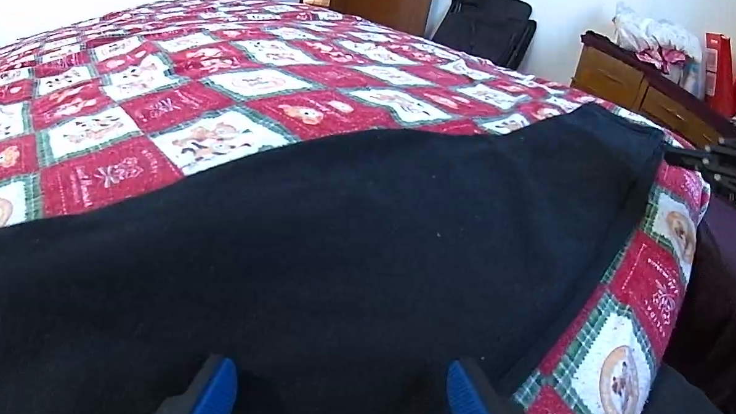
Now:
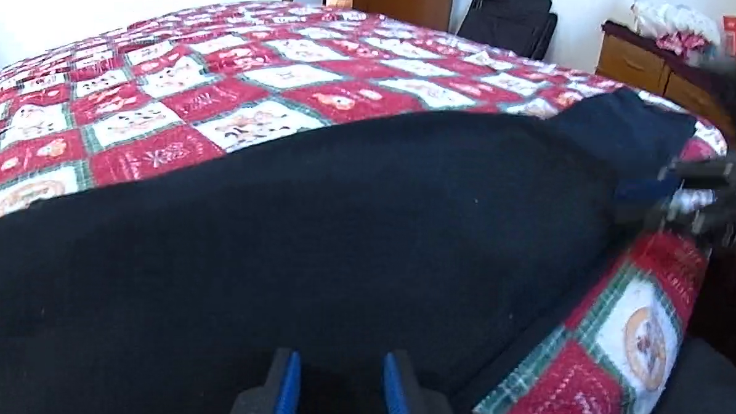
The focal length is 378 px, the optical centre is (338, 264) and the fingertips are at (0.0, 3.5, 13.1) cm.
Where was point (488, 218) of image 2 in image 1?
[452, 248]
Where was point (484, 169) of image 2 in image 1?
[456, 197]
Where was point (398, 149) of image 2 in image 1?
[365, 175]
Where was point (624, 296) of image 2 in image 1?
[601, 335]
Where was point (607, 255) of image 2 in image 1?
[584, 290]
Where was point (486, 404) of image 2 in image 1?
out of view
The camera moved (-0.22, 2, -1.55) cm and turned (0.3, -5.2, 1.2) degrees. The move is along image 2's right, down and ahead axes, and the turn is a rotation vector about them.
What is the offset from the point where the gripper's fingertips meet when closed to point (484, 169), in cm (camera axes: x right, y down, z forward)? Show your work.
Match in image 1: (456, 197)
Lens distortion: too large to triangulate
Depth ≈ 21.7 cm
Right of the camera ≈ 9.0 cm
Down from the camera ≈ -5.9 cm
Offset = (right, down, depth) - fingertips = (9.0, -5.9, 21.7) - (0.0, 3.5, 13.1) = (9.0, -9.4, 8.6) cm
Between the fingers? no
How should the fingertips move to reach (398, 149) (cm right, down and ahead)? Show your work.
Match in image 1: (365, 175)
Lens distortion: too large to triangulate
Depth ≈ 21.2 cm
Right of the camera ≈ 3.5 cm
Down from the camera ≈ -6.7 cm
Offset = (right, down, depth) - fingertips = (3.5, -6.7, 21.2) - (0.0, 3.5, 13.1) = (3.5, -10.2, 8.1) cm
Between the fingers? no
